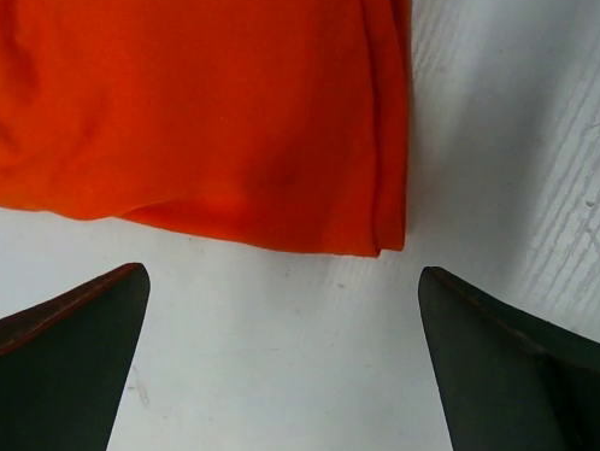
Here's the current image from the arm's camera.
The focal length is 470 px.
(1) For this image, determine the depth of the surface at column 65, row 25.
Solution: 8 in
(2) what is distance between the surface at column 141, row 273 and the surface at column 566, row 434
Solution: 5 in
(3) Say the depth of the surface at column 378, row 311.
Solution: 8 in
